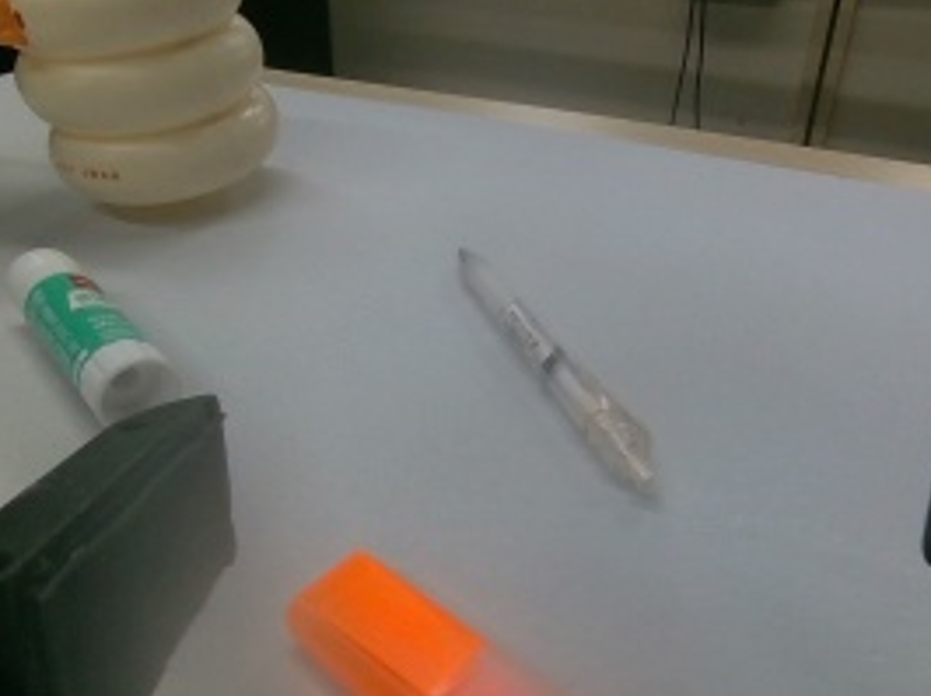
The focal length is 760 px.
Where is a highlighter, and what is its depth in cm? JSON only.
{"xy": [453, 690], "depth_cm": 14.2}
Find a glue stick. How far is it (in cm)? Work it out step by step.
Pixel: (89, 334)
Edges: (50, 356), (120, 309)
Size in pixels = √((120 - 50)² + (356 - 309)²) = 84 px
Real size ≈ 2.5 cm
Distance = focal length · real size / size in pixels = 760 · 2.5 / 84 = 22.6 cm
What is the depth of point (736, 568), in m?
0.184
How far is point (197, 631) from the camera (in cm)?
17.1
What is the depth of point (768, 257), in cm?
31.3
